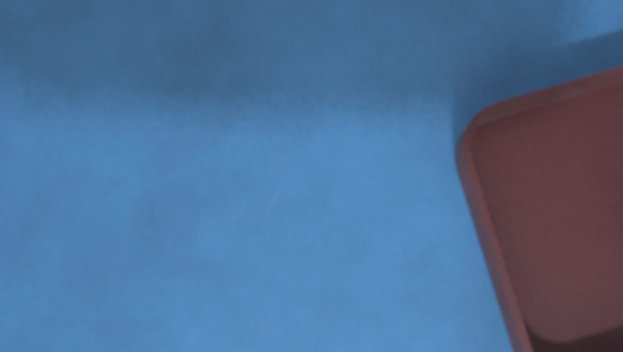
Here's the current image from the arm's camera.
### Tell me how far into the scene pixel 511,332 sits, measured from the camera. A rough figure will do.
20 cm

### Tell me how far into the scene pixel 223,145 sits, measured from the camera. A rough figure will do.
23 cm

### Tell me how far into the scene pixel 584,242 sits, measured from the camera. A rough figure will do.
21 cm

### Tell me how far into the scene pixel 502,302 sits, measured from the camera. A rough figure will do.
20 cm

